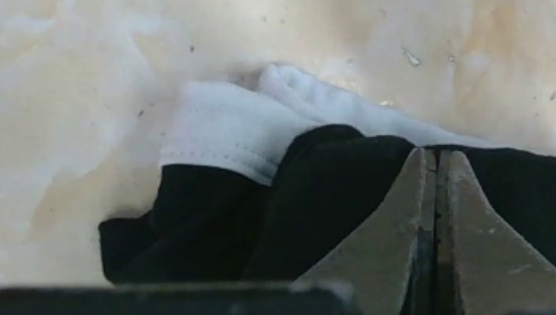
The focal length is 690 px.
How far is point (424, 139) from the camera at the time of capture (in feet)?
0.59

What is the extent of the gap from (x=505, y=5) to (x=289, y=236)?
98 mm

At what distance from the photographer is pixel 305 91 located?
0.552ft

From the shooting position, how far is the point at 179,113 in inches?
5.94

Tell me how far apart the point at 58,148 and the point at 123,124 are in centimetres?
1.4

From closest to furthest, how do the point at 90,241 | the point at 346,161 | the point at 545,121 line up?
the point at 346,161
the point at 90,241
the point at 545,121

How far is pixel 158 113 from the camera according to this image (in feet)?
0.55

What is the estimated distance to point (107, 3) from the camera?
0.534 ft

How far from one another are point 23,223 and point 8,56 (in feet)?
0.12

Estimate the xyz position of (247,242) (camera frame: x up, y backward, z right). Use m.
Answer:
(-0.017, -0.148, -0.005)

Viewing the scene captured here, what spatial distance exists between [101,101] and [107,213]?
0.03m

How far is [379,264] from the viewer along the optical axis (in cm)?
8.6

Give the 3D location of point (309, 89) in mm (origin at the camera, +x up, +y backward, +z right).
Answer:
(17, -170, 8)

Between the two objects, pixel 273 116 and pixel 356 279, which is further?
pixel 273 116

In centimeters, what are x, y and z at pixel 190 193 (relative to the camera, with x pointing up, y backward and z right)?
(-0.7, -14.6, -1.6)

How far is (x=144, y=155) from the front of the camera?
166mm

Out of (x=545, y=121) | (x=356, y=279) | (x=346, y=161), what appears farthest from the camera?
(x=545, y=121)

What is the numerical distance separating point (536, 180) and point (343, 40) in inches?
2.40

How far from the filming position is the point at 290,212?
141 millimetres

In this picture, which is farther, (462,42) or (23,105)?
(462,42)

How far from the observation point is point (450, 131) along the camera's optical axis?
0.602 ft

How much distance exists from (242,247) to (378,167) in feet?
0.10

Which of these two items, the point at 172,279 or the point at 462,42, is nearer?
the point at 172,279
